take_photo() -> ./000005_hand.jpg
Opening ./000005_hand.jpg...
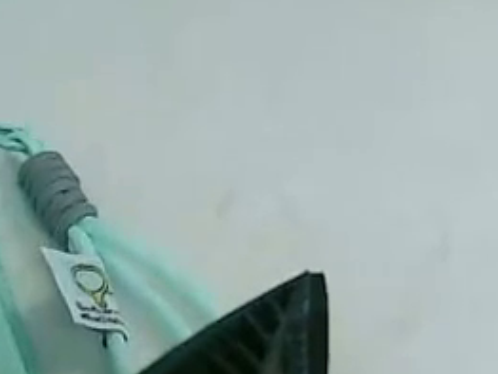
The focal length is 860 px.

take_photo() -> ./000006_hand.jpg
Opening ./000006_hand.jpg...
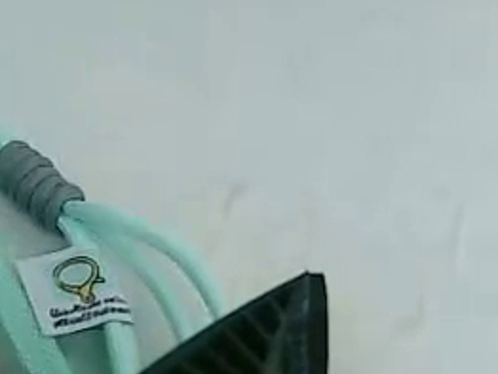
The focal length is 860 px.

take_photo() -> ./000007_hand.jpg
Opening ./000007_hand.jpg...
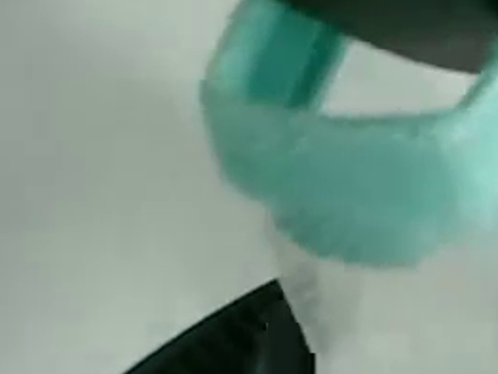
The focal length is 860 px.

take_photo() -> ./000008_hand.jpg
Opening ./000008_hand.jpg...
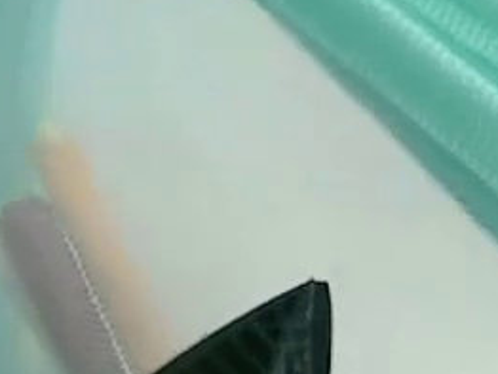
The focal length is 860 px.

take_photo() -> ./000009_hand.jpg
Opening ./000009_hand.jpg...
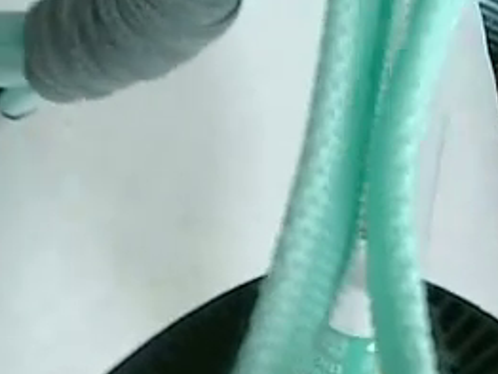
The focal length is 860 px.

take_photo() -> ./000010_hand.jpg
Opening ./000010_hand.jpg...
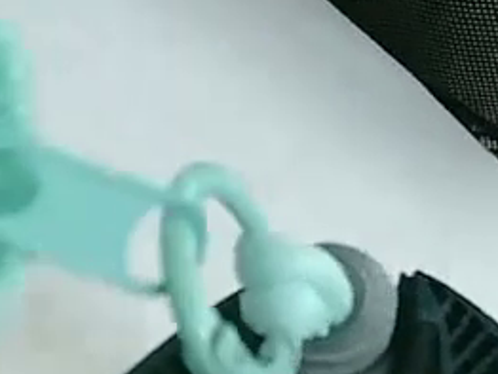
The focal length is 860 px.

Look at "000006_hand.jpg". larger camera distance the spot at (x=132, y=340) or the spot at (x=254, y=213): the spot at (x=254, y=213)
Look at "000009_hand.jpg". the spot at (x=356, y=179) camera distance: 110 mm
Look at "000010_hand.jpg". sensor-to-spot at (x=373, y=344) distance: 121 mm
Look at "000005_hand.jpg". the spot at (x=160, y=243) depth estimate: 291 mm
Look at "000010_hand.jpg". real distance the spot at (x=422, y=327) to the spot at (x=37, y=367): 134 mm
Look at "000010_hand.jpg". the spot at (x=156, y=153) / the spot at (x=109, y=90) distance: 25 mm
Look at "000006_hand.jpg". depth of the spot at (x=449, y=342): 259 mm
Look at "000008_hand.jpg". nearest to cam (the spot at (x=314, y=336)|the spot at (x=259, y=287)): the spot at (x=314, y=336)
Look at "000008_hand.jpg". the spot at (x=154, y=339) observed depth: 304 mm
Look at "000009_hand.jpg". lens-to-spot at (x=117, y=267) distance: 408 mm
